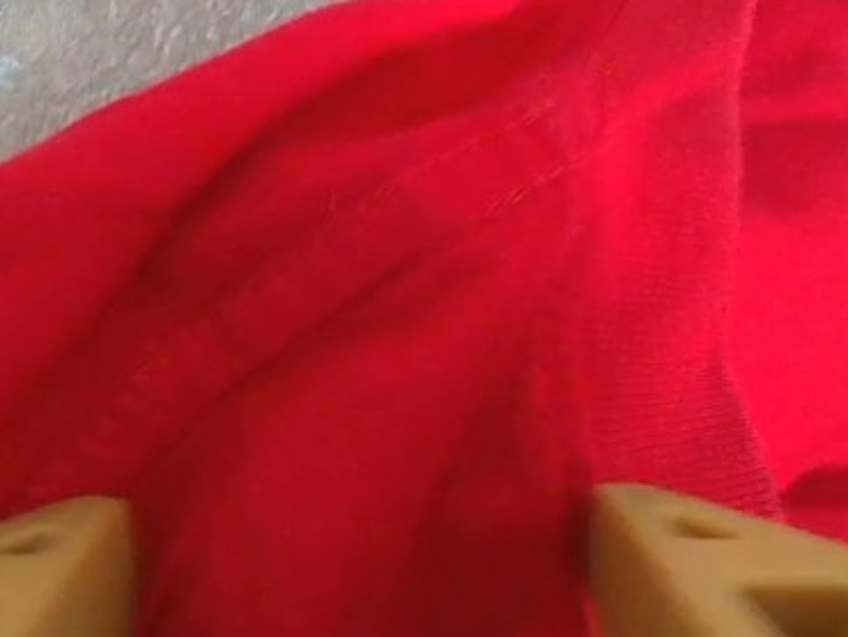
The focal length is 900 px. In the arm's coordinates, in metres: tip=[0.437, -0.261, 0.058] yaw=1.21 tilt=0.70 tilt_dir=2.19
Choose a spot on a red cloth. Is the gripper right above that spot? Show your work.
Red cloth: at (688, 212)
Going straight down, the gripper lands at: (352, 528)
Error right in the image ≈ 0.038 m
Error up in the image ≈ 0.035 m
Image right, in the arm's axes = (cos(yaw), sin(yaw)) = (cos(1.21), sin(1.21)) = (0.353, 0.936)
Image up, in the arm's axes = (-sin(yaw), cos(yaw)) = (-0.936, 0.353)
Move = error right × image right + error up × image up = 0.038 × (0.353, 0.936) + 0.035 × (-0.936, 0.353) = (-0.019, 0.048) m
New position = tip + move = (0.437, -0.261) + (-0.019, 0.048) = (0.418, -0.213) m
Distance to move = √((-0.019)² + 0.048²) = 0.052 m
Lined up (within 0.02 m)? 0.052 ≥ 0.02, so no
